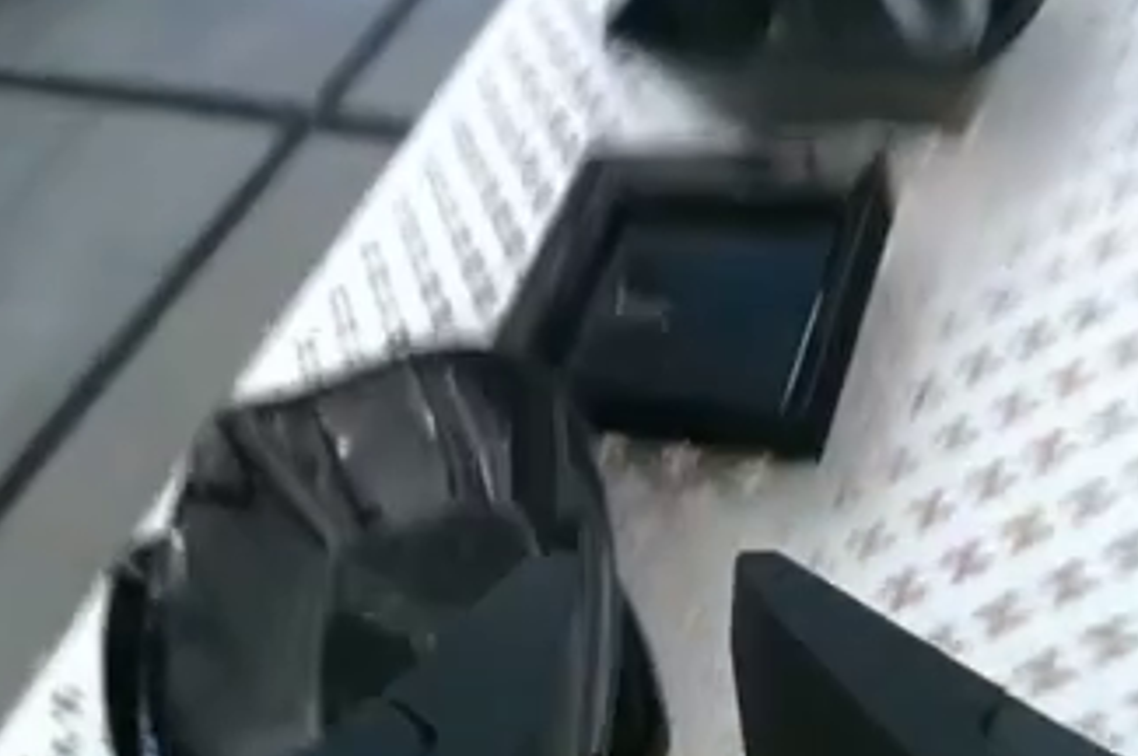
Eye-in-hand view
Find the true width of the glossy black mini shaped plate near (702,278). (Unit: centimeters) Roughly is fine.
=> ~6 centimeters
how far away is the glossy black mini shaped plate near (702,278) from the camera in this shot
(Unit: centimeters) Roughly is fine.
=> ~22 centimeters
